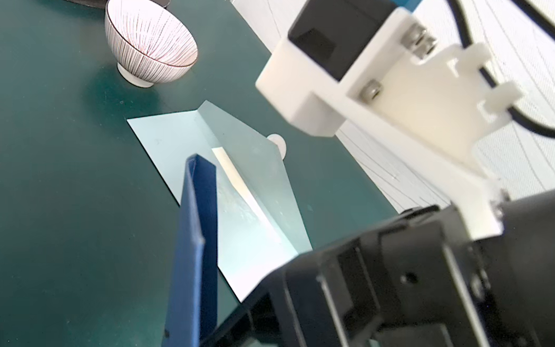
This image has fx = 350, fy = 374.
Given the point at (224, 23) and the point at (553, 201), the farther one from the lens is the point at (224, 23).
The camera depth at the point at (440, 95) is 12.8 cm.
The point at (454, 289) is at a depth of 8.9 cm.
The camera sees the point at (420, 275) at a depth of 9.2 cm.
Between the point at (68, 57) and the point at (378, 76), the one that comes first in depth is the point at (378, 76).
